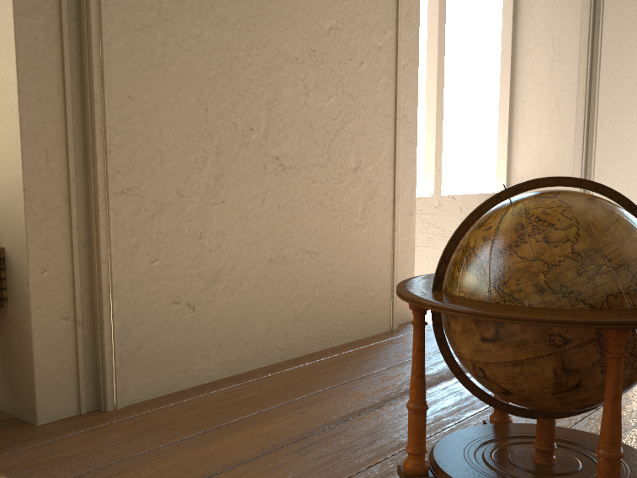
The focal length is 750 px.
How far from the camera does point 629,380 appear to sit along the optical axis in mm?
2819

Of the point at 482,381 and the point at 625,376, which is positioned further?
the point at 482,381

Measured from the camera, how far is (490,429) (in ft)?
11.7

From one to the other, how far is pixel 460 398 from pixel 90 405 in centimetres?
235

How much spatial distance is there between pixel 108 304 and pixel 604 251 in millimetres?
2914

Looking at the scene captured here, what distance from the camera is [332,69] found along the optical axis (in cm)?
599

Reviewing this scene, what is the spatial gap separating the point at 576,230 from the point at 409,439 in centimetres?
109

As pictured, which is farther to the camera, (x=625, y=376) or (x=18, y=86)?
(x=18, y=86)

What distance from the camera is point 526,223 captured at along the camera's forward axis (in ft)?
9.35

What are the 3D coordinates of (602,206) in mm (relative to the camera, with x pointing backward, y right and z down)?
(-2890, 1075, -121)

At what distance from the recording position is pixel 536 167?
1046cm

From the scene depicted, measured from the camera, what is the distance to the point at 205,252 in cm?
506

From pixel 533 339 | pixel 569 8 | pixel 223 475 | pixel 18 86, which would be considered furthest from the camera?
pixel 569 8

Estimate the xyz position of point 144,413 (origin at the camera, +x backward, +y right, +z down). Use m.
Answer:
(-4.47, -1.06, 1.07)

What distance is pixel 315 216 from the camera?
5.94 m

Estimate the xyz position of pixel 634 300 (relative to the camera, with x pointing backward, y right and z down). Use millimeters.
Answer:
(-2698, 1126, 219)

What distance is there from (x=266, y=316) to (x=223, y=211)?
904mm

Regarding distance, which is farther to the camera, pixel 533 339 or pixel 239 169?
pixel 239 169

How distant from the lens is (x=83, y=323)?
4449 mm

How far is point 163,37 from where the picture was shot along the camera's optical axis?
470 centimetres

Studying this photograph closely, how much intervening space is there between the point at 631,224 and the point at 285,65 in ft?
10.8

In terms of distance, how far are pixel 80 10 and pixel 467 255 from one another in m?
2.76

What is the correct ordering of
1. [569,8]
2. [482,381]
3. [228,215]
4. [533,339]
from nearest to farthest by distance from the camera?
[533,339] → [482,381] → [228,215] → [569,8]
